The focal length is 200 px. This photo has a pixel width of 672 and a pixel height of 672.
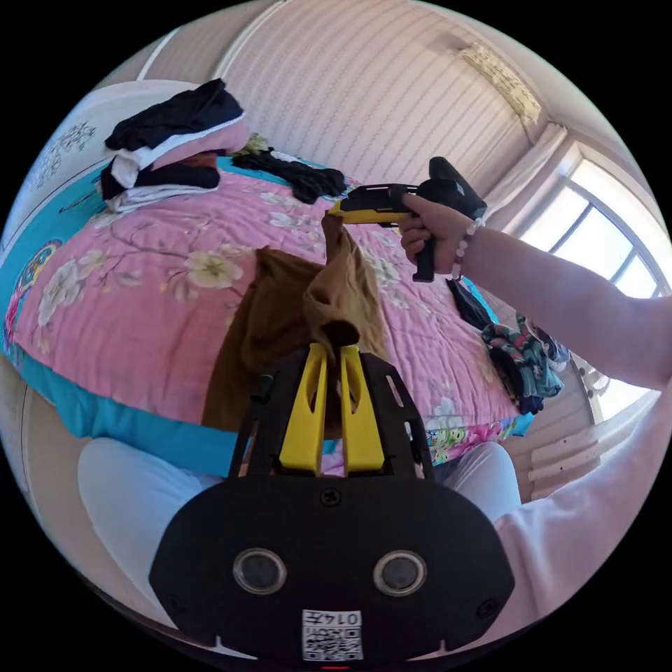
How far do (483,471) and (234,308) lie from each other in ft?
1.899

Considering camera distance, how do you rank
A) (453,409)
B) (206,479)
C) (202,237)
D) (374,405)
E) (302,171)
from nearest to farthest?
(374,405) → (206,479) → (202,237) → (453,409) → (302,171)

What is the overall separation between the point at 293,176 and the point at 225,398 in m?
0.925

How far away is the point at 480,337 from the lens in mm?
638

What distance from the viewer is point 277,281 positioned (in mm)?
283

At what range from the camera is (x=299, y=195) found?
0.560m

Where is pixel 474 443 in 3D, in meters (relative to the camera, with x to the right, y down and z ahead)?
(0.346, 0.255, 0.391)

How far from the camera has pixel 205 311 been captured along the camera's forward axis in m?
0.218

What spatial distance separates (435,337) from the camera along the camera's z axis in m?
0.455

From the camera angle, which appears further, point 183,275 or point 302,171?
point 302,171

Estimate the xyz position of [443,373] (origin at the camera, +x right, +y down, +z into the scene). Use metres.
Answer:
(0.227, 0.066, 0.391)

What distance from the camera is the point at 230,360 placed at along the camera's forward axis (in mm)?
201

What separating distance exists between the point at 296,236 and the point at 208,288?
27.2cm

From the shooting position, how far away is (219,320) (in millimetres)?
221

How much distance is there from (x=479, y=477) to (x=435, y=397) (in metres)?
0.230

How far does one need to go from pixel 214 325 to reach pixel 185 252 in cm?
15.4

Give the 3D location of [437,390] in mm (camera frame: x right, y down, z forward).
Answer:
(196, 94, 355)

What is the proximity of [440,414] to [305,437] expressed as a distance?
0.350 m

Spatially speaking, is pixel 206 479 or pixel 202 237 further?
pixel 202 237

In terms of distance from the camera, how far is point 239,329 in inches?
8.83

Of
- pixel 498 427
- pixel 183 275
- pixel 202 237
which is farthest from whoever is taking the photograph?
pixel 498 427

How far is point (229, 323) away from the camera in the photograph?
0.740 feet

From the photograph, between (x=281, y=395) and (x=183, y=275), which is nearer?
(x=281, y=395)
